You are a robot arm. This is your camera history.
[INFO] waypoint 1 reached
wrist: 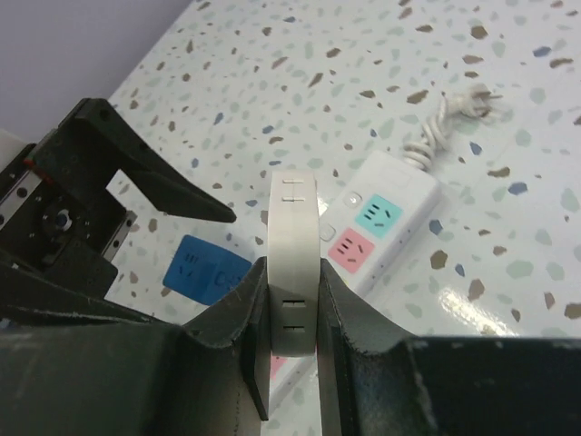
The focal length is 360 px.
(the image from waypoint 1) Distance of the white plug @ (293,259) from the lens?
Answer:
About 0.109 m
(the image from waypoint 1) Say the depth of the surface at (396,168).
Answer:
About 0.349 m
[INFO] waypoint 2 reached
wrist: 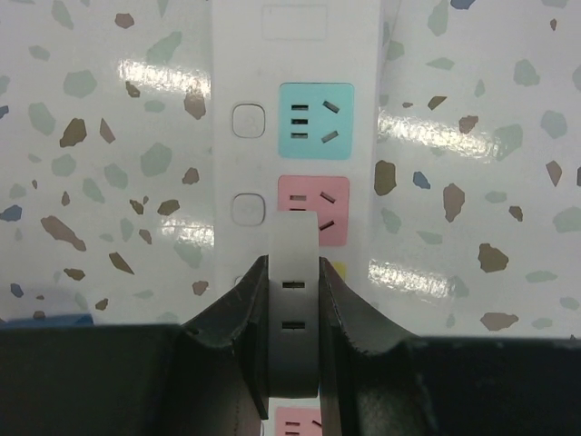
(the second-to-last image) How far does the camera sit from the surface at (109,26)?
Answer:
About 0.616 m
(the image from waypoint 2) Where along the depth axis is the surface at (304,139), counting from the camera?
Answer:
About 0.165 m
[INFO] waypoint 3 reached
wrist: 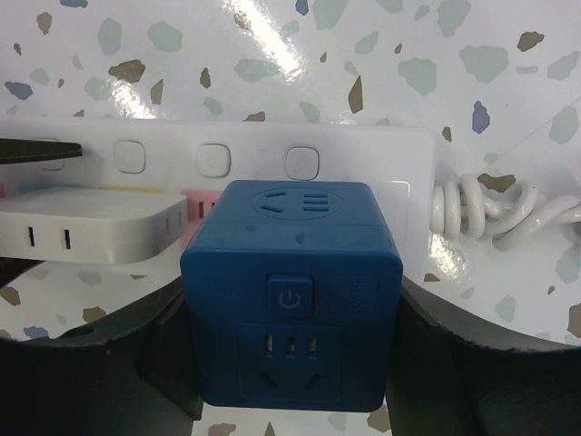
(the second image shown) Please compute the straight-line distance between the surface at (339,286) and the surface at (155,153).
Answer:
About 0.144 m
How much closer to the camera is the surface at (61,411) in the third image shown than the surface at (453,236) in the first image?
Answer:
0.282 m
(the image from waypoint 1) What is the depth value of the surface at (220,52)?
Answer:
About 0.562 m
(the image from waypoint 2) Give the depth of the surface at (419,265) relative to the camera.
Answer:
About 0.205 m
